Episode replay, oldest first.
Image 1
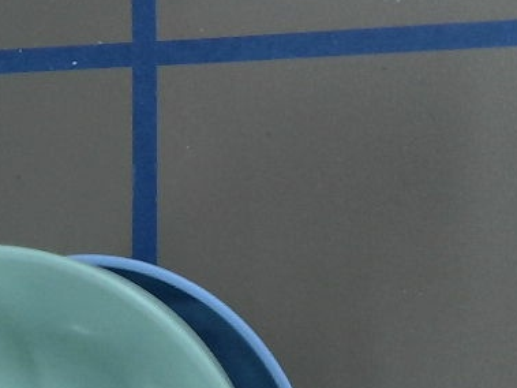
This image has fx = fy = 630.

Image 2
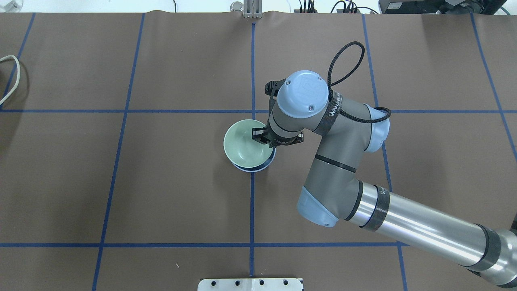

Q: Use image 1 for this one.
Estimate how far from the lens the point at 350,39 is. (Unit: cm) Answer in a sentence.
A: Its depth is about 24.2 centimetres.
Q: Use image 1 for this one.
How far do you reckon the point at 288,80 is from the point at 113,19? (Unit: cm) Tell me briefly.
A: ~7.4 centimetres
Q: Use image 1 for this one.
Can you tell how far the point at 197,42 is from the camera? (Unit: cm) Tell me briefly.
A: 24.5 centimetres or so.
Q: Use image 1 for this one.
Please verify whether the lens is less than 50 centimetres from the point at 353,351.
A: yes
